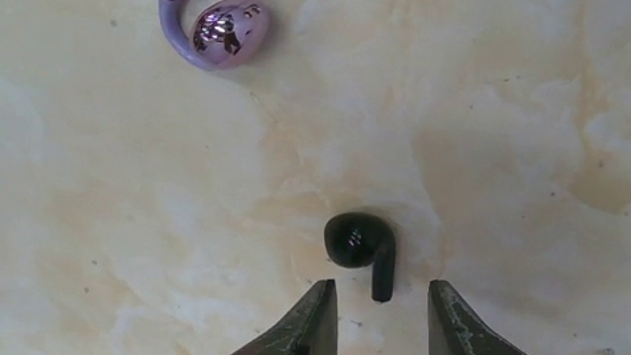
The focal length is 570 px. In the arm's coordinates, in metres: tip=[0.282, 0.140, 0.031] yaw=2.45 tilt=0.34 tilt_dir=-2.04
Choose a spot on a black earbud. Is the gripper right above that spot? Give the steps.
Black earbud: pixel (361, 244)
Where the gripper would land: (386, 267)
Error right in the image ≈ -0.007 m
Error up in the image ≈ 0.010 m
Image right, in the arm's axes = (cos(yaw), sin(yaw)) = (cos(2.45), sin(2.45)) = (-0.770, 0.638)
Image up, in the arm's axes = (-sin(yaw), cos(yaw)) = (-0.638, -0.770)
Move = error right * image right + error up * image up = -0.007 * (-0.770, 0.638) + 0.010 * (-0.638, -0.770) = (-0.001, -0.012) m
Goal = tip + move = (0.282, 0.140) + (-0.001, -0.012) = (0.281, 0.128) m
Distance to move = sqrt((-0.001)^2 + (-0.012)^2) = 0.012 m
Lined up (within 0.02 m)? 0.012 < 0.02, so yes
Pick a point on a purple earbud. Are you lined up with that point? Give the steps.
Purple earbud: pixel (230, 32)
Where the gripper would land: (386, 267)
Error right in the image ≈ -0.033 m
Error up in the image ≈ 0.065 m
Image right, in the arm's axes = (cos(yaw), sin(yaw)) = (cos(2.45), sin(2.45)) = (-0.770, 0.638)
Image up, in the arm's axes = (-sin(yaw), cos(yaw)) = (-0.638, -0.770)
Move = error right * image right + error up * image up = -0.033 * (-0.770, 0.638) + 0.065 * (-0.638, -0.770) = (-0.016, -0.071) m
Goal = tip + move = (0.282, 0.140) + (-0.016, -0.071) = (0.266, 0.069) m
Distance to move = sqrt((-0.016)^2 + (-0.071)^2) = 0.073 m
Lined up (within 0.02 m)? 0.073 >= 0.02, so no
